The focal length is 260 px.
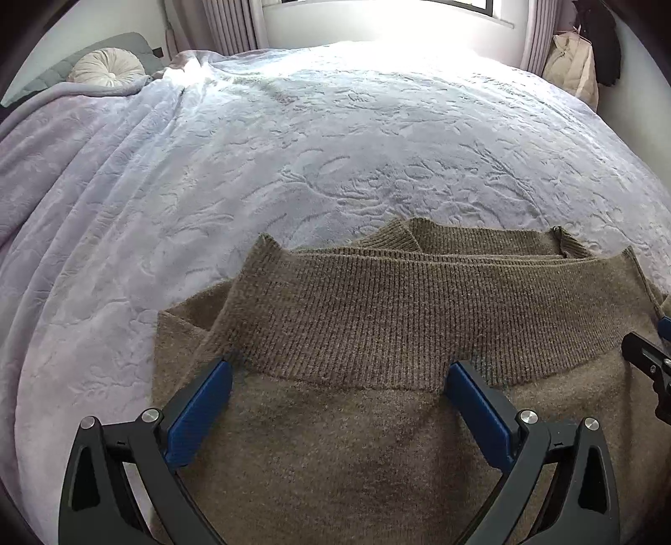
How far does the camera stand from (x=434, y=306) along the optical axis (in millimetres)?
122

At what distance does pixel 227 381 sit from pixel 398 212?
0.15 metres

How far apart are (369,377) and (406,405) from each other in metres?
0.02

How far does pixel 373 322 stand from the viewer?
0.396 ft

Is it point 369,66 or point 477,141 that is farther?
point 369,66

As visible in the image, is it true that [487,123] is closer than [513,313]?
No

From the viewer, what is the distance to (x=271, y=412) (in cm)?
10.1

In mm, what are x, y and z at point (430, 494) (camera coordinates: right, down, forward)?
(38, 86, 76)

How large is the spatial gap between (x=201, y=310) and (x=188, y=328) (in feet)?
0.05

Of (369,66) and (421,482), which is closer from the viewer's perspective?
(421,482)

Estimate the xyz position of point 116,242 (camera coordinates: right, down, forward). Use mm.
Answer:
(-229, -46, 193)

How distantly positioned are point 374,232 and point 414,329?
0.236ft

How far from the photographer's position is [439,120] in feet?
0.78

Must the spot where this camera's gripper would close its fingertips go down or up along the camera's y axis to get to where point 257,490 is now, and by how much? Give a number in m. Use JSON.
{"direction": "down", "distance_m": 0.052}

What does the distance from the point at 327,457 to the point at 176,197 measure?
0.868ft

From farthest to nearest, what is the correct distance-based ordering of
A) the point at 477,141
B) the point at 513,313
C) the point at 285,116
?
the point at 285,116 → the point at 477,141 → the point at 513,313

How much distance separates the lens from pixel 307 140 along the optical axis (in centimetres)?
23.9

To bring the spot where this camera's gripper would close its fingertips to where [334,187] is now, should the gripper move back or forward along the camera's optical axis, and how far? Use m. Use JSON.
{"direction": "forward", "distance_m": 0.059}

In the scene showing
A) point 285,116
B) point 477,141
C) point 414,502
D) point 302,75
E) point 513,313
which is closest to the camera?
point 414,502

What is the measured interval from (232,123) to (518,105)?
0.51 m

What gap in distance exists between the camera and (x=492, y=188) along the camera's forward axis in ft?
0.58

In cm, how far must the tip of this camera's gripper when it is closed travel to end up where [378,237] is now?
7.1

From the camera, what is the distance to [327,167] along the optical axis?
8.10 inches

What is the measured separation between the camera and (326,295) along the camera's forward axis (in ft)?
0.43

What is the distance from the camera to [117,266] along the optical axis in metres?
0.17

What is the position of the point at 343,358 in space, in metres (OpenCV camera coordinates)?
(0.003, 0.032, 0.112)

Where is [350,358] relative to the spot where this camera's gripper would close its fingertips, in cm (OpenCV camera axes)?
(0.6, -0.3, -1.8)
